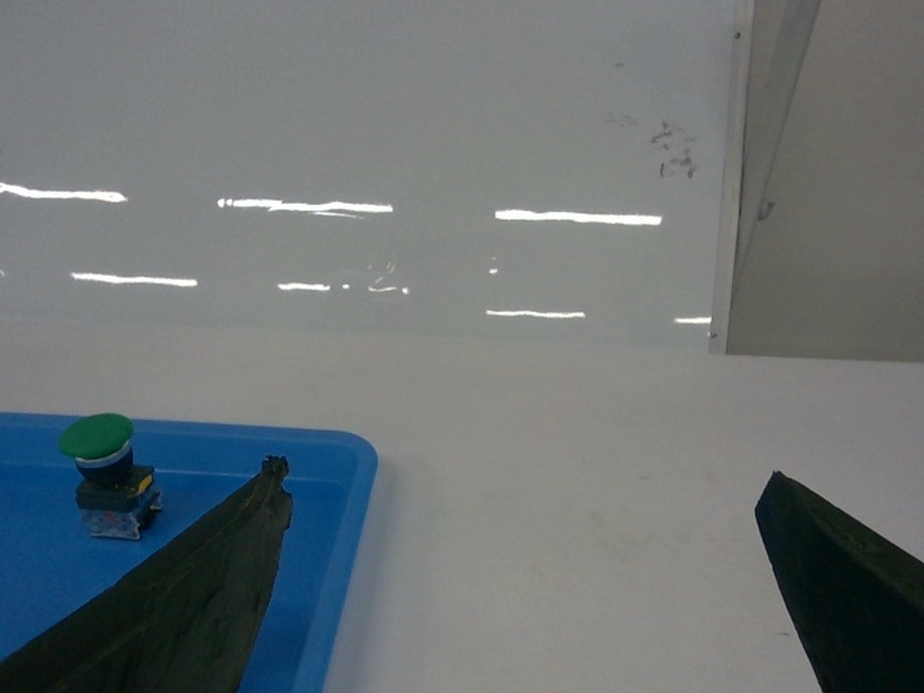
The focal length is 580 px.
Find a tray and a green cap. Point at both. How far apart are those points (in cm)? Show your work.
Tray: pixel (55, 566), depth ≈ 34.8 cm
Green cap: pixel (94, 436), depth ≈ 33.8 cm
Difference across the image ≈ 8.5 cm
Depth difference = 34.8 - 33.8 = 1.0 cm
Distance = √(difference across the image² + depth difference²) = √(8.5² + 1.0²) = 8.6 cm
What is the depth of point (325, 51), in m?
0.590
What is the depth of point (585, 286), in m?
0.628
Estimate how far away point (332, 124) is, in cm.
60.1
